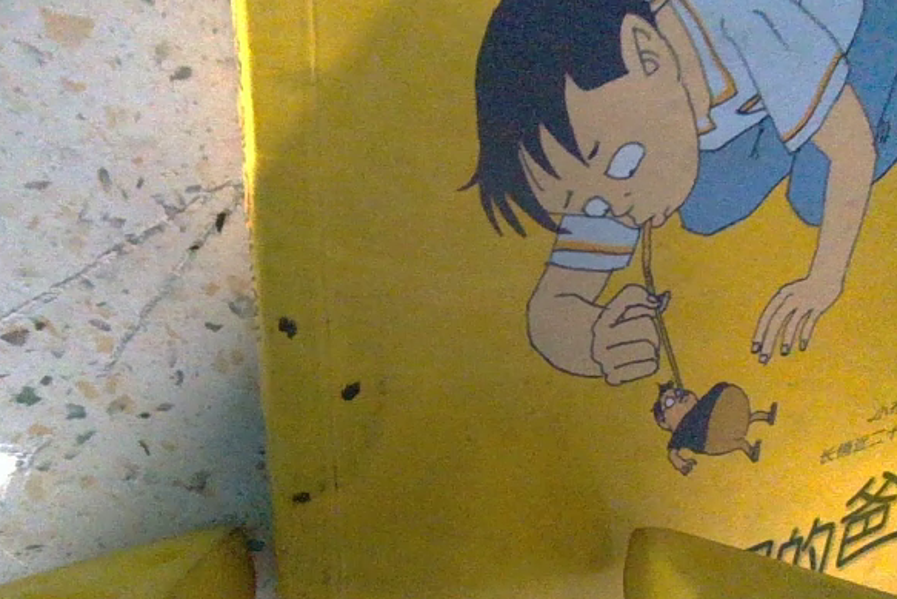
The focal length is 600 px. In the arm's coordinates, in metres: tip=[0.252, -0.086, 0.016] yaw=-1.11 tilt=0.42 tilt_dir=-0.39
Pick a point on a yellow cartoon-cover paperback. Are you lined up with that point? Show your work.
Yellow cartoon-cover paperback: pixel (585, 230)
Where the gripper would land: (434, 558)
Offset right in the picture ≈ 0.022 m
Offset up in the picture ≈ 0.051 m
Picture right, in the arm's axes = (cos(yaw), sin(yaw)) = (cos(-1.11), sin(-1.11)) = (0.445, -0.896)
Picture up, in the arm's axes = (-sin(yaw), cos(yaw)) = (0.896, 0.445)
Move = offset right × picture right + offset up × picture up = 0.022 × (0.445, -0.896) + 0.051 × (0.896, 0.445) = (0.055, 0.003) m
New position = tip + move = (0.252, -0.086) + (0.055, 0.003) = (0.307, -0.083) m
Distance to move = √(0.055² + 0.003²) = 0.055 m
Lined up (within 0.02 m)? 0.055 ≥ 0.02, so no
